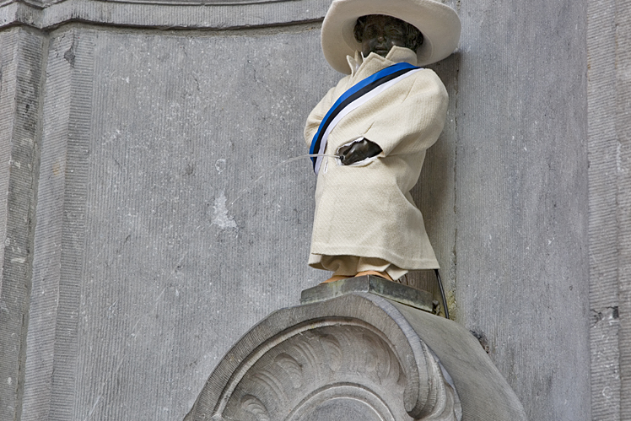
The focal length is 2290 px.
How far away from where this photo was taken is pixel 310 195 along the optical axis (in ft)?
29.9

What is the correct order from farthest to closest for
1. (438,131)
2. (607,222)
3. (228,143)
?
(228,143) → (438,131) → (607,222)

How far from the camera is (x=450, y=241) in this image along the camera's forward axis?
27.6ft

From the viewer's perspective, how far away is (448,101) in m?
8.45

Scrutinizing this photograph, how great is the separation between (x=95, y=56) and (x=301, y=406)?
2639 millimetres

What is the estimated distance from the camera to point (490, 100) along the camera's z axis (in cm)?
845

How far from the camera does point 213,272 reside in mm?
9153

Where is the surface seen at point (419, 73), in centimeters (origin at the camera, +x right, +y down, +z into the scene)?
(36, -47, 792)

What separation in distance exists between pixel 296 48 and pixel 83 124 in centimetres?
95

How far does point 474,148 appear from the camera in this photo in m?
8.45

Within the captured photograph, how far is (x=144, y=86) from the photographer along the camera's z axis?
31.5 feet

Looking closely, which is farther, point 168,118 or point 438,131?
point 168,118

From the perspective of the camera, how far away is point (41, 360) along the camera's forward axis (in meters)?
8.81

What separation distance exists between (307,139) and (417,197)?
50cm

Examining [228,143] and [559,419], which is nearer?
[559,419]

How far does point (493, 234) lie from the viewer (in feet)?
26.6

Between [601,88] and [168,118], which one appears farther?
[168,118]

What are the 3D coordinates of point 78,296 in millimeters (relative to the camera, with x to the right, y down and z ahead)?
(-930, 337, 8985)

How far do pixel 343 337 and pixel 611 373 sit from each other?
1378mm

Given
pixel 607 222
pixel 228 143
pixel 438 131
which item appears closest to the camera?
pixel 607 222

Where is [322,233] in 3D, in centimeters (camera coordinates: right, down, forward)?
(2, 8, 762)

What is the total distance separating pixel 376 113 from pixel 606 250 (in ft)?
5.64

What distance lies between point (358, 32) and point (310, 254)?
859 millimetres
